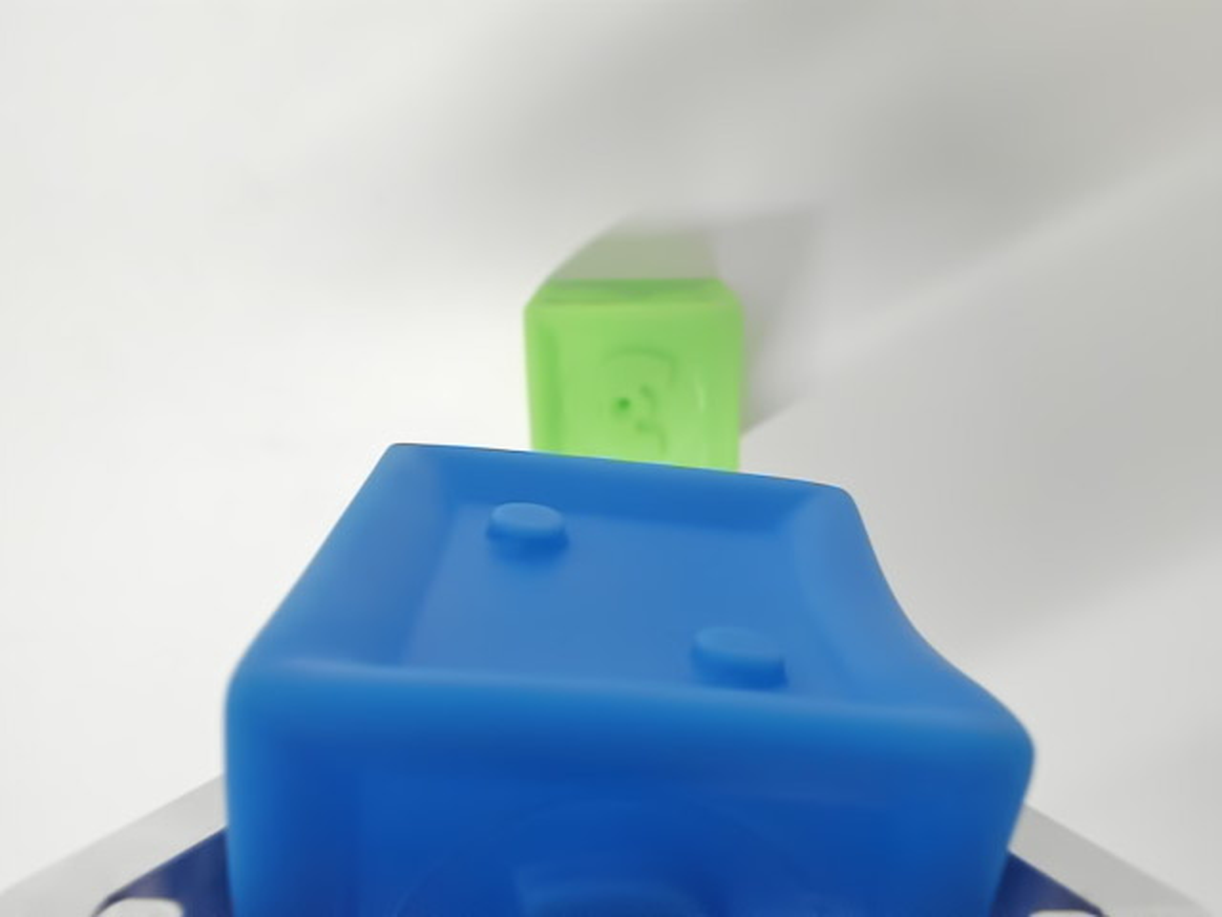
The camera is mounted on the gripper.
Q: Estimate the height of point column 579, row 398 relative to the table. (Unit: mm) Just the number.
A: 50
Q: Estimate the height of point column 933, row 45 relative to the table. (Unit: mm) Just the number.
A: 0
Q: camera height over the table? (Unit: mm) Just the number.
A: 289
